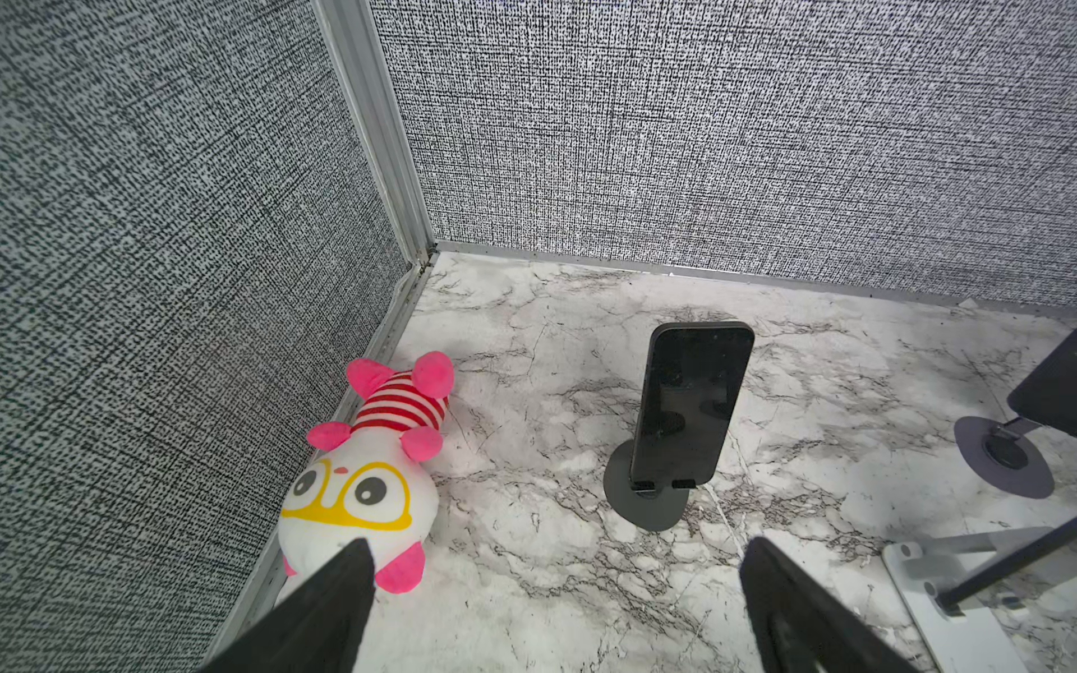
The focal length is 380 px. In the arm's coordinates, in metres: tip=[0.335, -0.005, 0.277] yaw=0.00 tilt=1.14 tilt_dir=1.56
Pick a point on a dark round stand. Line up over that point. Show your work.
Dark round stand: pixel (643, 505)
Where the gripper would land: (545, 635)
Offset right in the picture ≈ 0.096 m
Offset up in the picture ≈ 0.095 m
Picture right, in the arm's axes = (cos(yaw), sin(yaw)) = (cos(0.00), sin(0.00)) = (1.000, 0.000)
Picture up, in the arm's axes = (-sin(yaw), cos(yaw)) = (0.000, 1.000)
Move = offset right × picture right + offset up × picture up = 0.096 × (1.000, 0.000) + 0.095 × (0.000, 1.000) = (0.096, 0.095) m
Target = tip + move = (0.335, -0.005) + (0.096, 0.095) = (0.431, 0.090) m
Distance to move = √(0.096² + 0.095²) = 0.135 m
Lined up before the move (within 0.02 m)? 0.135 ≥ 0.02, so no
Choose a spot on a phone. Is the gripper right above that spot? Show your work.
Phone: pixel (687, 408)
Where the gripper would land: (545, 635)
Offset right in the picture ≈ 0.107 m
Offset up in the picture ≈ 0.122 m
Picture right, in the arm's axes = (cos(yaw), sin(yaw)) = (cos(0.00), sin(0.00)) = (1.000, 0.000)
Picture up, in the arm's axes = (-sin(yaw), cos(yaw)) = (0.000, 1.000)
Move = offset right × picture right + offset up × picture up = 0.107 × (1.000, 0.000) + 0.122 × (0.000, 1.000) = (0.107, 0.122) m
Target = tip + move = (0.335, -0.005) + (0.107, 0.122) = (0.442, 0.117) m
Distance to move = √(0.107² + 0.122²) = 0.162 m
Lined up (within 0.02 m)? 0.162 ≥ 0.02, so no
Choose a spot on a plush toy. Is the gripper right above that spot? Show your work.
Plush toy: pixel (373, 466)
Where the gripper would land: (545, 635)
Offset right in the picture ≈ -0.140 m
Offset up in the picture ≈ 0.101 m
Picture right, in the arm's axes = (cos(yaw), sin(yaw)) = (cos(0.00), sin(0.00)) = (1.000, 0.000)
Picture up, in the arm's axes = (-sin(yaw), cos(yaw)) = (0.000, 1.000)
Move = offset right × picture right + offset up × picture up = -0.140 × (1.000, 0.000) + 0.101 × (0.000, 1.000) = (-0.140, 0.101) m
Target = tip + move = (0.335, -0.005) + (-0.140, 0.101) = (0.195, 0.096) m
Distance to move = √((-0.140)² + 0.101²) = 0.173 m
Lined up (within 0.02 m)? 0.173 ≥ 0.02, so no
